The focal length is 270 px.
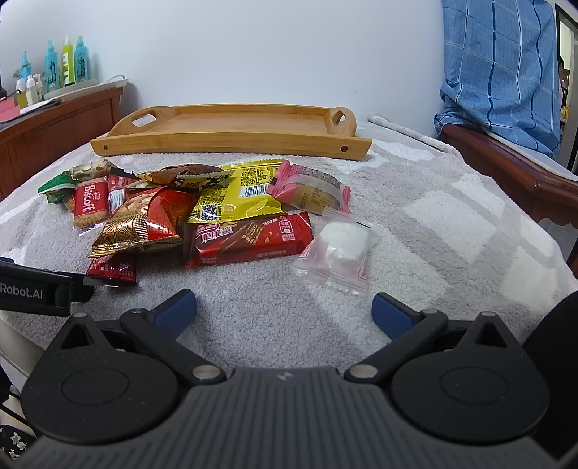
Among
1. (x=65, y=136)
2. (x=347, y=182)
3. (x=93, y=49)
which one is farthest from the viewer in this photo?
(x=93, y=49)

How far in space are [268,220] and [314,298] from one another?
0.060 metres

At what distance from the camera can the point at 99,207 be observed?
197 millimetres

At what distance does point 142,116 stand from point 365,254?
449mm

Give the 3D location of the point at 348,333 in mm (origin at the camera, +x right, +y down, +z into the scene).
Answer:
(34, 57, 138)

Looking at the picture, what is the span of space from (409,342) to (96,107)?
2.616 ft

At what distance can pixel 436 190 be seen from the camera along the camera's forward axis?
0.860ft

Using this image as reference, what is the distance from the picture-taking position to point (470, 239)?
19.9cm

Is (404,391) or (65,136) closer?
(404,391)

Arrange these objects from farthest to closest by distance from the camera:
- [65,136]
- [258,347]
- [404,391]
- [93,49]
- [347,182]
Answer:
[93,49], [65,136], [347,182], [258,347], [404,391]

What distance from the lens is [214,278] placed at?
0.163 m

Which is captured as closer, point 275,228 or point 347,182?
point 275,228

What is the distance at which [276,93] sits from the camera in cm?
68.4

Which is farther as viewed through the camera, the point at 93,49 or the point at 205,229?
the point at 93,49

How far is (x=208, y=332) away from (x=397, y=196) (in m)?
0.203

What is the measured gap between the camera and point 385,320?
0.121m

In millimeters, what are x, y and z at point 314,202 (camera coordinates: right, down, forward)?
(22, -21, 202)

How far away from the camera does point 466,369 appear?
4.8 centimetres

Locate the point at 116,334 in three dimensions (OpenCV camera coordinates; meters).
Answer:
(-0.057, 0.035, 0.073)

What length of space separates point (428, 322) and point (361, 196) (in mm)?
171

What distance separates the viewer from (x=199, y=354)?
124mm

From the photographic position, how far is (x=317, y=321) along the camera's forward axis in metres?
0.144

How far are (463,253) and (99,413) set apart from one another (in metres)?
0.236
